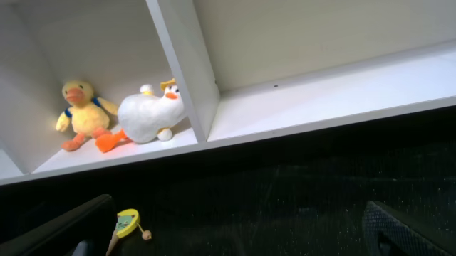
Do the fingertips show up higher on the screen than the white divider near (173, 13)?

no

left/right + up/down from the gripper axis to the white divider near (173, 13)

left 2.9 inches, up 2.6 inches

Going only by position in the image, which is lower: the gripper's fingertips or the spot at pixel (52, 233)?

the spot at pixel (52, 233)

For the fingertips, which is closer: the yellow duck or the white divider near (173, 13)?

the white divider

